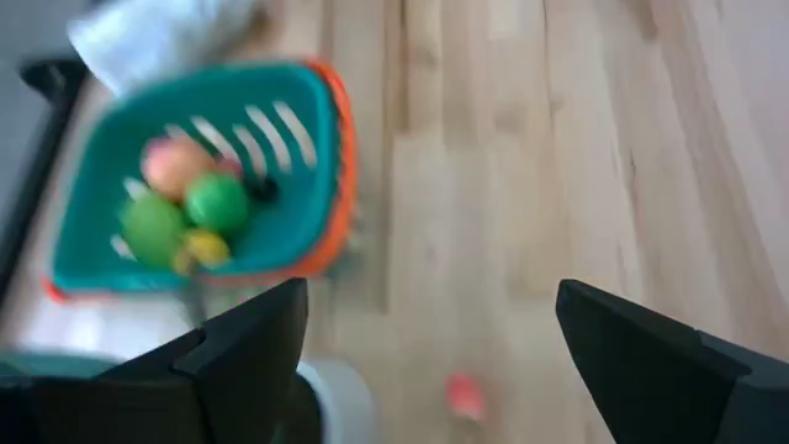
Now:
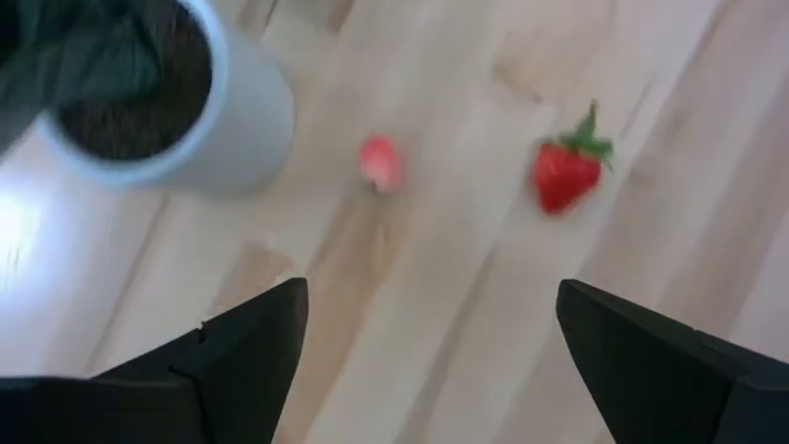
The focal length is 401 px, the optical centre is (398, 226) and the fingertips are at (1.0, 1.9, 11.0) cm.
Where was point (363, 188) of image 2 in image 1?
[462, 423]
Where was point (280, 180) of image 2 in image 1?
[380, 431]
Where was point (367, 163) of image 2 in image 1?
[457, 402]
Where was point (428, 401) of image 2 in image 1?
out of view
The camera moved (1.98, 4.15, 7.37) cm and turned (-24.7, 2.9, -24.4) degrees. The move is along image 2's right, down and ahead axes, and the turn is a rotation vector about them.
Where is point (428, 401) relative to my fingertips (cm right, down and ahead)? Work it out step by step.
Match in image 1: out of view, so can't triangulate
Estimated depth ≈ 22.1 cm
Right of the camera = (x − centre x) × depth / focal length = (428 − 398) × 22.1 / 401 = 1.7 cm
Down from the camera = (y − centre y) × depth / focal length = (401 − 226) × 22.1 / 401 = 9.6 cm
Offset = (right, down, depth) − fingertips = (1.7, 9.6, 22.1) − (1.0, 1.9, 11.0) = (0.7, 7.7, 11.1) cm
Would closing now pinch that exact spot? no
